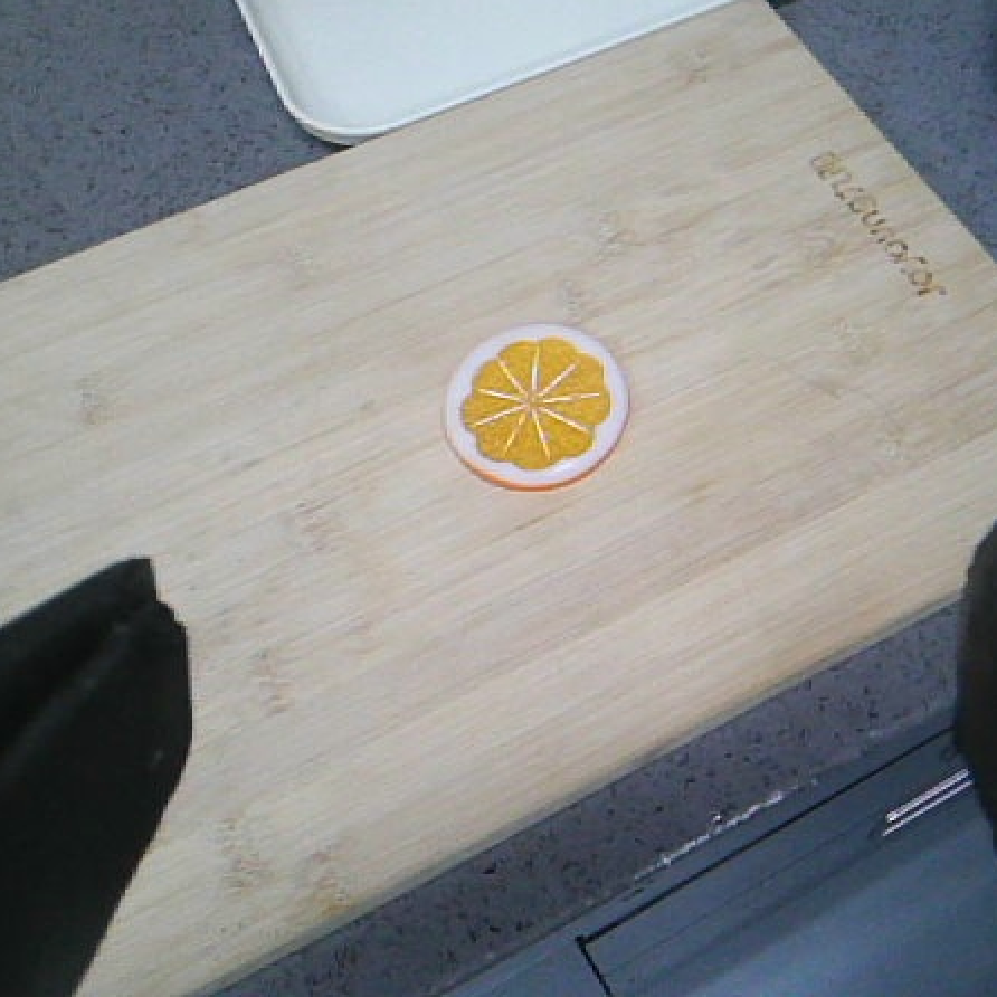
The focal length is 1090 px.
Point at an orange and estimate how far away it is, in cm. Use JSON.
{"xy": [537, 403], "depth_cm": 33.7}
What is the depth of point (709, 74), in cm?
40.7
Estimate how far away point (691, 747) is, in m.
0.300
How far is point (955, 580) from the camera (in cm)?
30.7
